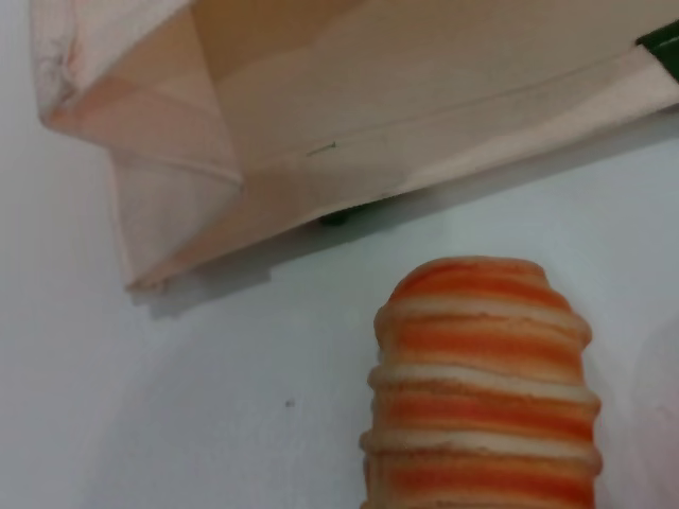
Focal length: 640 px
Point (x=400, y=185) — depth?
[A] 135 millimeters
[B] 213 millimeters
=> [B] 213 millimeters
